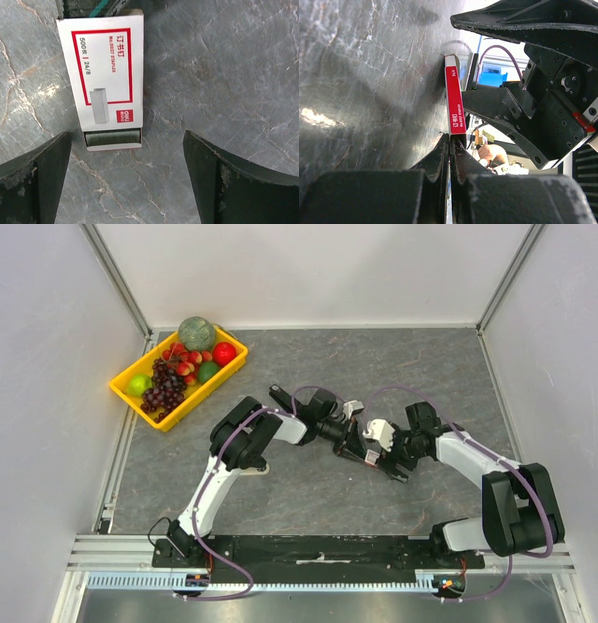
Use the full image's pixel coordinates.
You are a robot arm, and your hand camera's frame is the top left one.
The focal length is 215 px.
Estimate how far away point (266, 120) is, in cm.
15.7
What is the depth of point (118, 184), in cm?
17.1
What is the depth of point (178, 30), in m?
0.131
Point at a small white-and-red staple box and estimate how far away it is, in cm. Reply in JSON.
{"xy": [103, 72], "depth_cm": 10.9}
